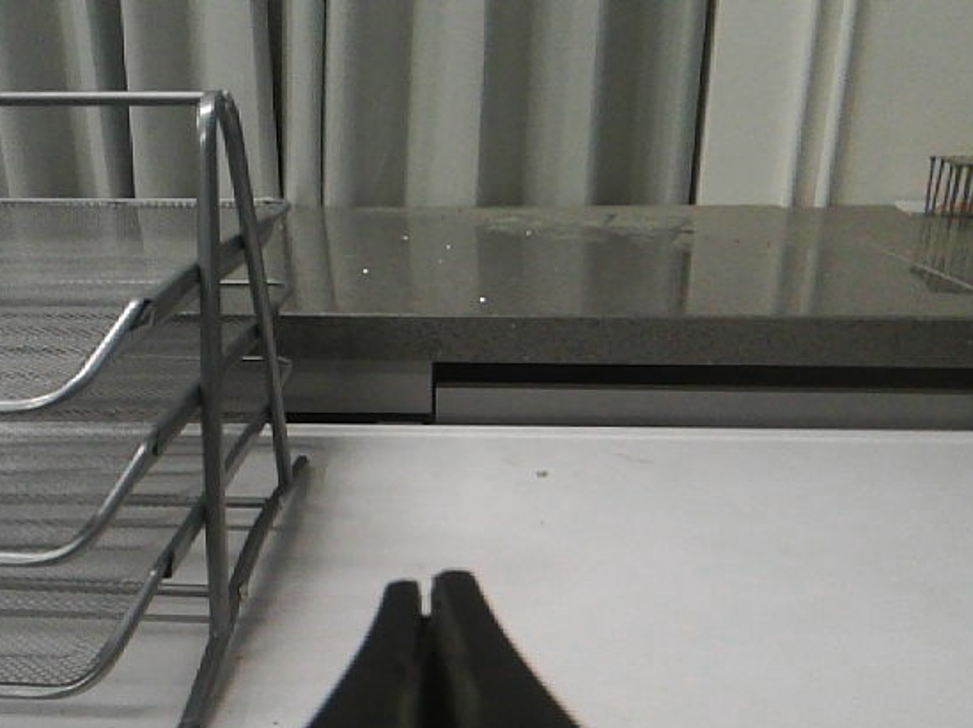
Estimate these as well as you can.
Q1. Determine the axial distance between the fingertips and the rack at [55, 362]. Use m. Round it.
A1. 0.25 m

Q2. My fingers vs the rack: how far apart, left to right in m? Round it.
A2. Left: 0.16 m

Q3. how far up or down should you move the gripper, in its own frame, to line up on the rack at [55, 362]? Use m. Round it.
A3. Down: 0.04 m

